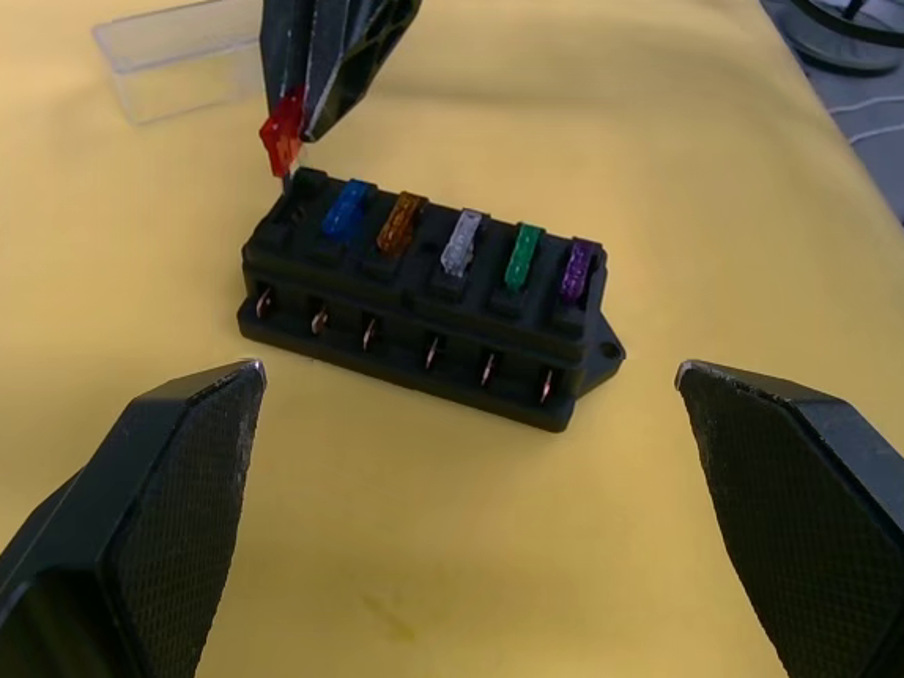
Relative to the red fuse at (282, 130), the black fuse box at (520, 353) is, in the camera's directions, 55 millimetres to the right, 50 millimetres down and 18 millimetres forward.
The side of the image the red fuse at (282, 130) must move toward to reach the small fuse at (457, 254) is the right.
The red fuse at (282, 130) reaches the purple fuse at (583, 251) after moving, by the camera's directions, 72 millimetres to the right, 24 millimetres down and 23 millimetres forward.
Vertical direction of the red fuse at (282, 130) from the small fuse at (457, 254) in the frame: up
